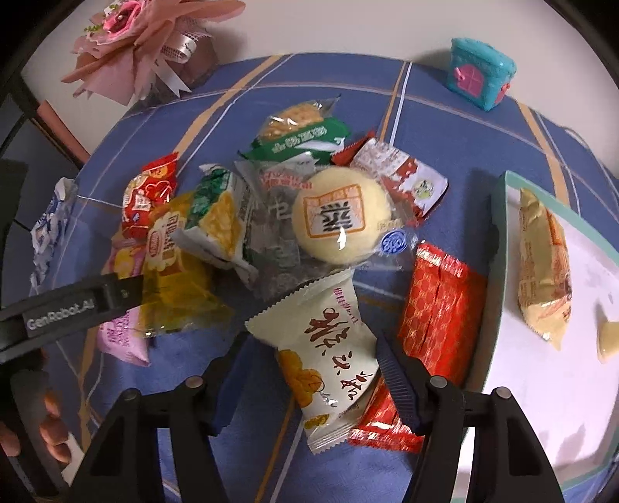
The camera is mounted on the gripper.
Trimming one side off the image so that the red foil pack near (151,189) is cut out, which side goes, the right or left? left
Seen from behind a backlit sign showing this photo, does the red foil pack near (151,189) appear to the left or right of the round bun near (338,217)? right
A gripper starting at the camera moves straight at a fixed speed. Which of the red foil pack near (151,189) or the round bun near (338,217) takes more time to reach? the red foil pack
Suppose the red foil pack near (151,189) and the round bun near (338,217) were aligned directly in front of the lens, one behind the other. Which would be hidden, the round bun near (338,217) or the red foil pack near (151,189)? the red foil pack
